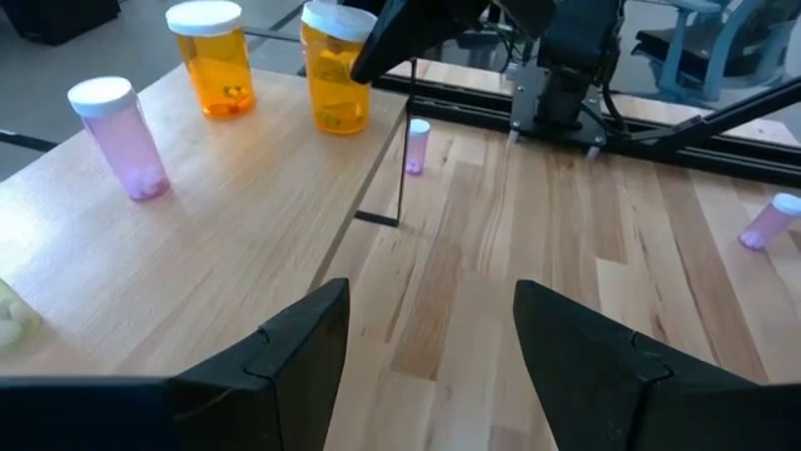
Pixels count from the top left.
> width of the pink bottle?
1.0 in
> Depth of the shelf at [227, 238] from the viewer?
8.3 in
